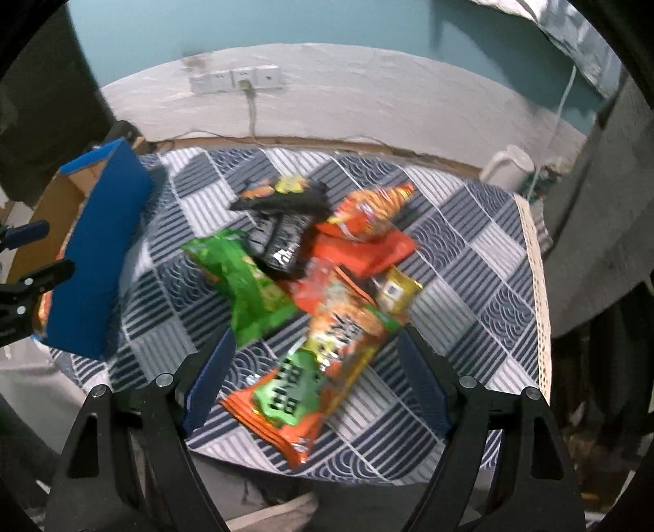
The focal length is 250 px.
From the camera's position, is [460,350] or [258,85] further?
[258,85]

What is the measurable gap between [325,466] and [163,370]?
8.04 inches

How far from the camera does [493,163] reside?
2.011 ft

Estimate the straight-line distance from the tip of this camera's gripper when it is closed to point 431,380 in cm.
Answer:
6.6

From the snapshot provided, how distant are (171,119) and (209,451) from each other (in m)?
1.126

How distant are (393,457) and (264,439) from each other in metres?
0.138

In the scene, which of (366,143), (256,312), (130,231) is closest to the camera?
(256,312)

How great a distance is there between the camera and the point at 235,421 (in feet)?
0.701

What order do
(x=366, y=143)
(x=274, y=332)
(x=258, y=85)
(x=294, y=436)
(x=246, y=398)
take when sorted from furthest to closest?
(x=366, y=143), (x=258, y=85), (x=274, y=332), (x=246, y=398), (x=294, y=436)

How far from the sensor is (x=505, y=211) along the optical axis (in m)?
0.322

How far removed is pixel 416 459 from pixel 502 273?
26.8 cm

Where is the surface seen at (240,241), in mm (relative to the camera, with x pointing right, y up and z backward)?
(-82, 25, -260)

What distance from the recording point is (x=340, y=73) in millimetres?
607

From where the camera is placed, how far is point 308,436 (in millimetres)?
158

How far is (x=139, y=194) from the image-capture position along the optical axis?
32.5 centimetres

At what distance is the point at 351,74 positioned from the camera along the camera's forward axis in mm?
603

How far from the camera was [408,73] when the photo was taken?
1.822 ft

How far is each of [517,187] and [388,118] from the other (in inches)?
20.16

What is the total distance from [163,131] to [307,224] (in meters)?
1.042

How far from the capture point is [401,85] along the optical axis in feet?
1.975

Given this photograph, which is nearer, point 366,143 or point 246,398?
point 246,398

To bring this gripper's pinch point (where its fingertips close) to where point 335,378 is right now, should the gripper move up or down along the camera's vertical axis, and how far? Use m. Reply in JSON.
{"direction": "down", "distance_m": 0.044}

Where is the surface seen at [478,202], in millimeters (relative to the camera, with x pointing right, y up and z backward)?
(255, 99, -332)

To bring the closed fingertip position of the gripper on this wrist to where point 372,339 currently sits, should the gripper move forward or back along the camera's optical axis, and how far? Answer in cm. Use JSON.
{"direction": "forward", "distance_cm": 4.8}

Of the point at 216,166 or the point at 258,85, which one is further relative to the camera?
the point at 258,85

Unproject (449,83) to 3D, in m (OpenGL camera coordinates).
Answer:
(0.407, 0.554, -0.543)

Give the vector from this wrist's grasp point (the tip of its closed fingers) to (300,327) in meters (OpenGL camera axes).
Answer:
(-0.019, -0.033, -0.147)
